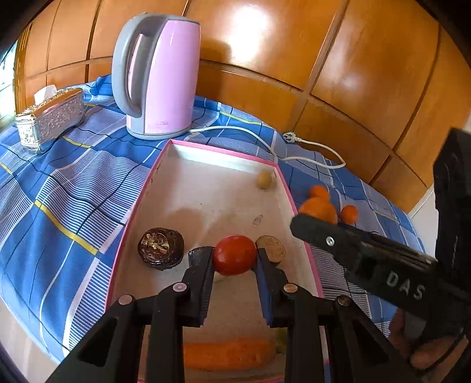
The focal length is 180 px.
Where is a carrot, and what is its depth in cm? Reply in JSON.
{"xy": [238, 354], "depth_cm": 9.7}
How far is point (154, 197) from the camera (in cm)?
20.1
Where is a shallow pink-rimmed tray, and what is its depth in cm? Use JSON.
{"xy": [202, 192], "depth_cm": 24.2}
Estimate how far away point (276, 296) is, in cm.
7.4
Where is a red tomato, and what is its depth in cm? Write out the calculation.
Location: (234, 255)
Edge pixels: (213, 255), (256, 255)
Size in the image = 256 − 213 = 43 px
Actual size ≈ 2.7 cm
Depth = focal length × actual size / size in the image = 180 × 2.7 / 43 = 11.3 cm
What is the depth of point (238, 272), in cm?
10.6
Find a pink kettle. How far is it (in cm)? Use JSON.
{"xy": [165, 107], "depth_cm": 26.8}
